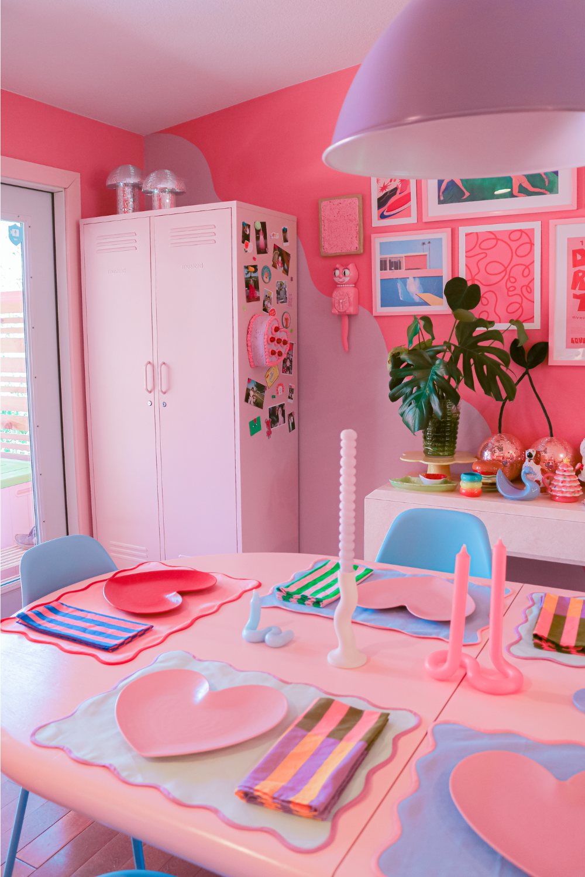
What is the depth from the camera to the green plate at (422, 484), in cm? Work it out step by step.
Opposite edges: (391, 484), (457, 483)
Actual span across the line of sight ≈ 26.9 cm
Span in pixels = √((457 - 391)² + (484 - 483)²) = 66 px
Focal length ≈ 680 px
Distance = focal length × actual span / span in pixels = 680 × 26.9 / 66 = 277.2 cm
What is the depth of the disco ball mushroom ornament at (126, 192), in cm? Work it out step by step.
Opposite edges: (125, 164), (125, 213)
Actual span across the line of sight ≈ 23.6 cm
Span in pixels = 213 - 164 = 49 px
Distance = focal length × actual span / span in pixels = 680 × 23.6 / 49 = 327.5 cm
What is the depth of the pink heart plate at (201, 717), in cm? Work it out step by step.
Opposite edges: (115, 717), (287, 700)
Actual span across the line of sight ≈ 27.8 cm
Span in pixels = √((287 - 115)² + (717 - 700)²) = 173 px
Distance = focal length × actual span / span in pixels = 680 × 27.8 / 173 = 109.3 cm
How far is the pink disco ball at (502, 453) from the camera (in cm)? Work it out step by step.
Opposite edges: (481, 443), (521, 470)
Actual span across the line of sight ≈ 19.7 cm
Span in pixels = √((521 - 481)² + (470 - 443)²) = 48 px
Distance = focal length × actual span / span in pixels = 680 × 19.7 / 48 = 279.1 cm
